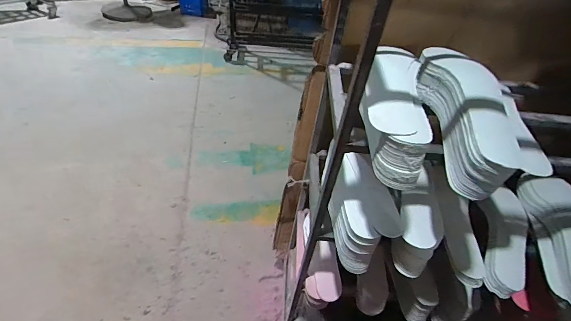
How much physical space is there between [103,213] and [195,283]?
0.532 metres

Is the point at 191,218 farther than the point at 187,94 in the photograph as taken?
No

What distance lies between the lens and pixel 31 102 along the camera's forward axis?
1942 millimetres

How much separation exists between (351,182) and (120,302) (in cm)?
91.0

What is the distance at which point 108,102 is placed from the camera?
2022mm

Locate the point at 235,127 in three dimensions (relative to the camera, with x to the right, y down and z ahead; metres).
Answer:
(-0.302, -0.199, 1.869)

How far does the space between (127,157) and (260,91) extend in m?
1.002

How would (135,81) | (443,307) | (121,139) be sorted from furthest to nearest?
(135,81), (121,139), (443,307)

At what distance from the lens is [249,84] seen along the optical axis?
2.329 meters

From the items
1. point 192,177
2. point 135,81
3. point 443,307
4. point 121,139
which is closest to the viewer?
point 443,307

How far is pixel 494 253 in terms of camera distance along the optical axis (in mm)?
528

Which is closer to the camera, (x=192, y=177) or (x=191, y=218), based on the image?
(x=191, y=218)

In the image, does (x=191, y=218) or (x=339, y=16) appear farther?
(x=191, y=218)

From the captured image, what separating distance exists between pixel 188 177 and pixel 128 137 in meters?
0.517

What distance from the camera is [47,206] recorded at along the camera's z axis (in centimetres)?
128.1

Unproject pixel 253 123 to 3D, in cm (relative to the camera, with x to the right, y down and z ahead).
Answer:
(-19.3, -22.1, 187.6)

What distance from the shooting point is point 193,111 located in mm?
2009

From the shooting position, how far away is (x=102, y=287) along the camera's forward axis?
104.2 cm

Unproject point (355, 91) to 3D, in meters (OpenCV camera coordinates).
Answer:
(0.076, -0.075, 0.341)

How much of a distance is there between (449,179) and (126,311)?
3.388ft

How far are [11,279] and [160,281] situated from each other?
0.488 meters

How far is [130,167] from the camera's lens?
1.538 metres

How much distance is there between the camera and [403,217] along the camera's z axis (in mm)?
478
